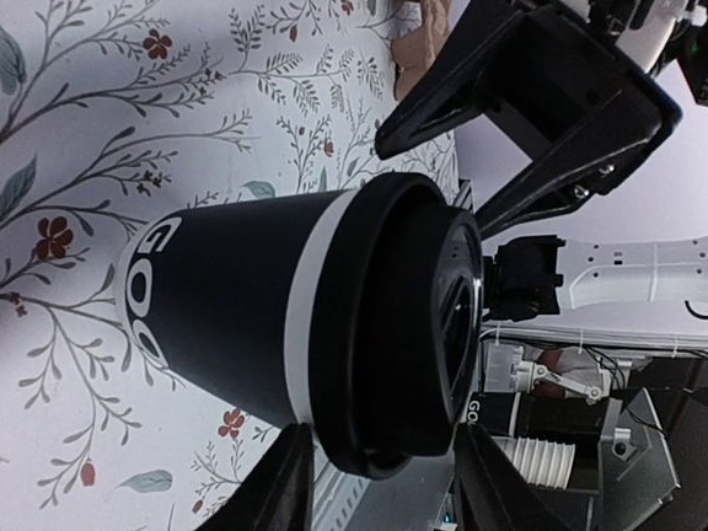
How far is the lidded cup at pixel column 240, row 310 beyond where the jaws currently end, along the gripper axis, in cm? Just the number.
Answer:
1.5
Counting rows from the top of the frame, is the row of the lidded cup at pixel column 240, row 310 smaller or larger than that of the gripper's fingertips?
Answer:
Smaller.
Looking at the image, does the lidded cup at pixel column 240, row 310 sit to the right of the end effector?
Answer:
No.
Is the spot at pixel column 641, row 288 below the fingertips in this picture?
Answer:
No.
